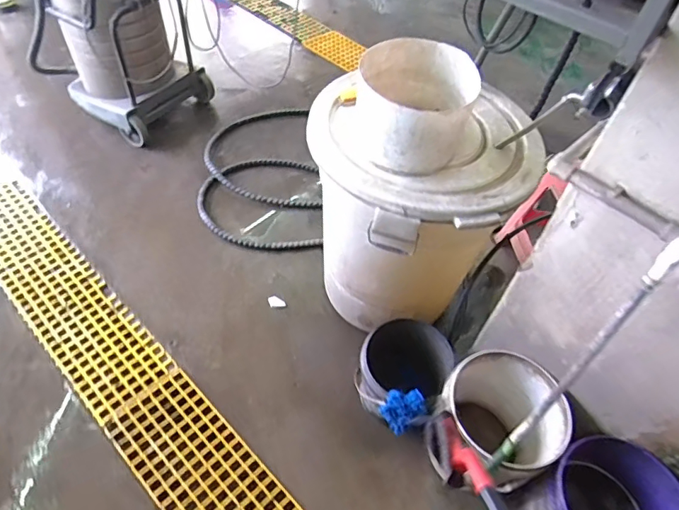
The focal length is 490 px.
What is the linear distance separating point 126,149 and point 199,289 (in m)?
0.888

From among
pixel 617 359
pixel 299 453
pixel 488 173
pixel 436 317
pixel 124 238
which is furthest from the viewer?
pixel 124 238

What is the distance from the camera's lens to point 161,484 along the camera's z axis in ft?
4.122

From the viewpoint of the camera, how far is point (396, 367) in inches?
49.19

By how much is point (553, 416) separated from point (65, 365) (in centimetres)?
138.6

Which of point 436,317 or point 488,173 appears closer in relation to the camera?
point 488,173

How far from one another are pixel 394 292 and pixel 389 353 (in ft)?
0.705

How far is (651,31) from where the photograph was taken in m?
0.642

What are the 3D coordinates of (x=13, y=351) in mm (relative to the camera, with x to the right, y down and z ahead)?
(-996, 295, 1488)

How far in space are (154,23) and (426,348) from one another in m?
1.612

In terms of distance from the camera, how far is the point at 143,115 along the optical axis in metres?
1.991

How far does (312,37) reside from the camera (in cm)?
271.4

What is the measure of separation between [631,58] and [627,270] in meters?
0.419

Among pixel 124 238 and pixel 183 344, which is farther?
pixel 124 238

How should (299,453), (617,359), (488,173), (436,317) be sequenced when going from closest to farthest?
(617,359) < (488,173) < (299,453) < (436,317)

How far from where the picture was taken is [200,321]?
5.212 feet

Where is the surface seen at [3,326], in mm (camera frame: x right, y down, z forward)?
(-1058, 224, 1534)

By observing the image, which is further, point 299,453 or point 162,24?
point 162,24

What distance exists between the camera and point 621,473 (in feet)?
3.899

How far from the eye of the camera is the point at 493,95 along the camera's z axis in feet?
4.383

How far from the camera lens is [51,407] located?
4.541ft

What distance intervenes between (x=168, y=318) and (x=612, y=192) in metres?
1.307

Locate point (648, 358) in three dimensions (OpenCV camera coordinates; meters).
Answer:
(0.641, 0.214, 1.010)
